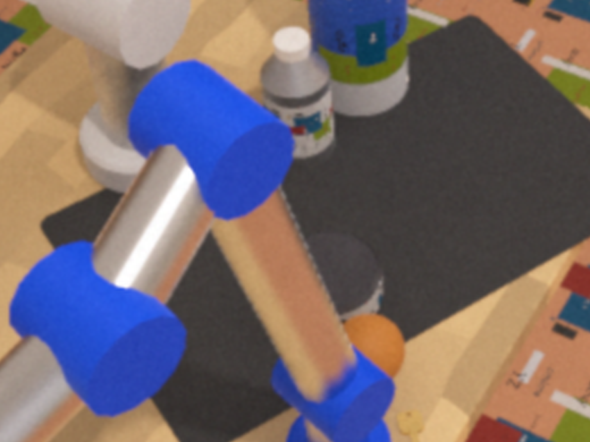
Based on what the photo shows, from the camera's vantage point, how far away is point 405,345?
1.122 metres

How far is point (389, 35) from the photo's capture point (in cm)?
122.0

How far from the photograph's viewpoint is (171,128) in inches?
27.54

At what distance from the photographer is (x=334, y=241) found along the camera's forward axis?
114.9cm

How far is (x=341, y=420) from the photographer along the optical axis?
94.0 cm

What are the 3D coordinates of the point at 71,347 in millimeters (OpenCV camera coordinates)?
(-102, 58, 659)

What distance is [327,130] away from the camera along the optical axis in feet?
4.038

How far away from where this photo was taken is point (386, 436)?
103.2 cm

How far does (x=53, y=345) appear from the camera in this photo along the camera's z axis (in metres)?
0.667

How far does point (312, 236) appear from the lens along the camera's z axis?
1154 millimetres

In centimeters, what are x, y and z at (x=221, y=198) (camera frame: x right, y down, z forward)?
(-3.6, -1.1, 70.1)
